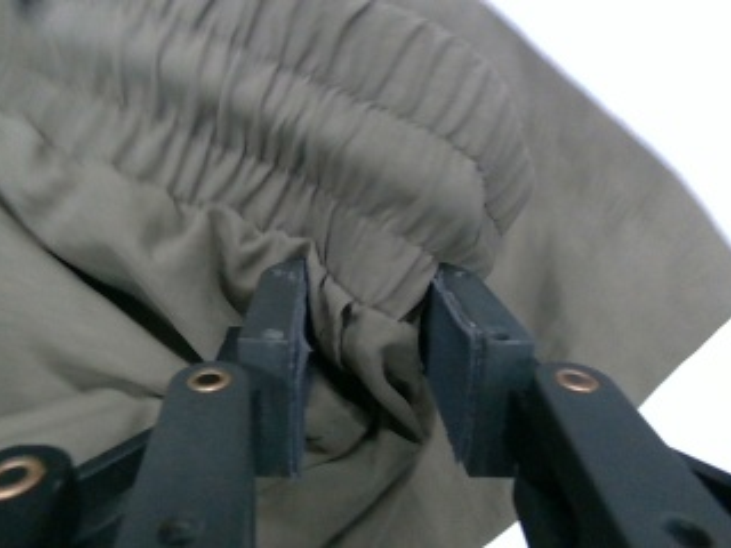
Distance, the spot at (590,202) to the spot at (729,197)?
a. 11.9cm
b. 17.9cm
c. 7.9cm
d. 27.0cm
c. 7.9cm
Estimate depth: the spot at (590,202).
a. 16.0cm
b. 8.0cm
a. 16.0cm
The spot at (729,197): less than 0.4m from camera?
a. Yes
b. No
a. Yes
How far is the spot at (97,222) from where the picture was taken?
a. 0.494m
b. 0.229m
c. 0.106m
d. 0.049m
c. 0.106m
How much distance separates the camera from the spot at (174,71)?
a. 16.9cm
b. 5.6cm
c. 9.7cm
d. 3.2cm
c. 9.7cm
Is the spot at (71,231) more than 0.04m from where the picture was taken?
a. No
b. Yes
b. Yes
